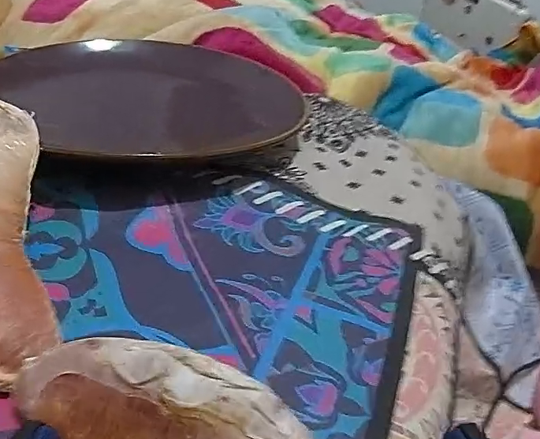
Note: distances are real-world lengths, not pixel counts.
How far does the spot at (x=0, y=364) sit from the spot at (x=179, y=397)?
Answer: Approximately 5.6 cm
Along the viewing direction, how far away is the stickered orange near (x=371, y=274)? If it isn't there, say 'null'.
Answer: null
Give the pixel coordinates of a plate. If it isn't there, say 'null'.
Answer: (x=138, y=106)
